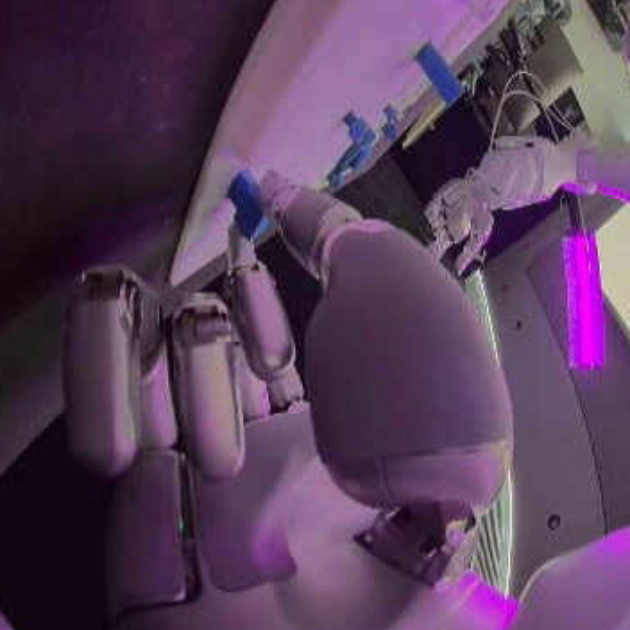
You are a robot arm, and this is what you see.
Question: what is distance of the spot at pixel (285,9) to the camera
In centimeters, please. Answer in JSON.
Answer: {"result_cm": 5.0}

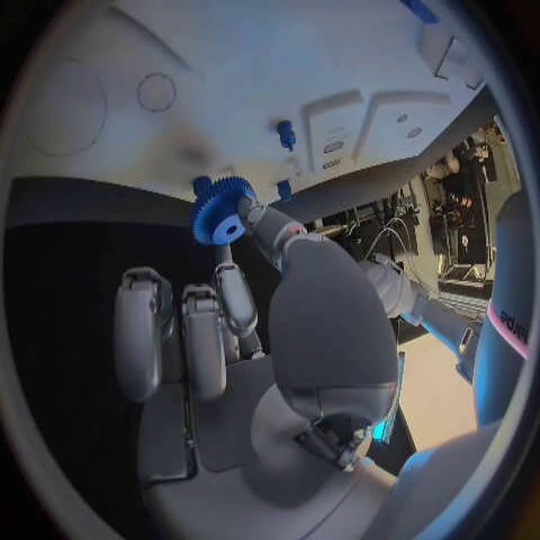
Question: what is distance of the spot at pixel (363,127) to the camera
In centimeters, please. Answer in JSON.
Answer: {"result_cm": 11.2}

